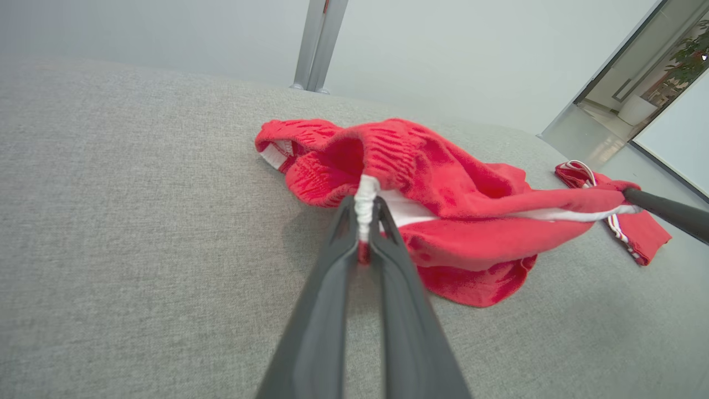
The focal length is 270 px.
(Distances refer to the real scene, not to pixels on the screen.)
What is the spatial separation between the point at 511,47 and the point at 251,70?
715 mm

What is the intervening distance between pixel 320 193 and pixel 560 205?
0.524 ft

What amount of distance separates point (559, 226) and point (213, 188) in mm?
238

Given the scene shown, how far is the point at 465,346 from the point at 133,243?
21.7 cm

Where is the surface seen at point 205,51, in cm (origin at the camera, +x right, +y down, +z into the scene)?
(-30.7, -28.4, 54.8)

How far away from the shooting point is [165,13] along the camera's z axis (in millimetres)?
483

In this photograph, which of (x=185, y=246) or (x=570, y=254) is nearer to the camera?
(x=185, y=246)

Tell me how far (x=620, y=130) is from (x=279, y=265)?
188.86 inches

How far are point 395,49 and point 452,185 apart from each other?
2.054 ft

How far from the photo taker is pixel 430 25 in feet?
2.14

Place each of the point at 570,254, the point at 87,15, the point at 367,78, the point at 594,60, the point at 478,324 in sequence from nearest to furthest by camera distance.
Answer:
the point at 478,324, the point at 570,254, the point at 87,15, the point at 367,78, the point at 594,60

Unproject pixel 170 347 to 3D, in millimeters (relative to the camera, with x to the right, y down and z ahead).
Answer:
(-88, 76, 126)

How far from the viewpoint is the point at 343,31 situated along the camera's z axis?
60.5 centimetres

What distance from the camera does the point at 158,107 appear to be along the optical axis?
0.24m

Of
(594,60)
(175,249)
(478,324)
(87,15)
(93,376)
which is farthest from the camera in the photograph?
(594,60)

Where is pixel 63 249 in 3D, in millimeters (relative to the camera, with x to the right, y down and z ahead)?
(-155, 32, 136)

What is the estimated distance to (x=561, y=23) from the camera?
29.60 inches

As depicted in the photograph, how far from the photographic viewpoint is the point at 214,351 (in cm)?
13.1

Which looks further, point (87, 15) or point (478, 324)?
point (87, 15)

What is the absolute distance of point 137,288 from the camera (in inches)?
5.37

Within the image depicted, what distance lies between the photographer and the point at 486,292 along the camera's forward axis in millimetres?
209

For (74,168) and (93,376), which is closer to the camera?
(93,376)

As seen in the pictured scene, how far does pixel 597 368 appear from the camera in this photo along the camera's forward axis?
0.21 m
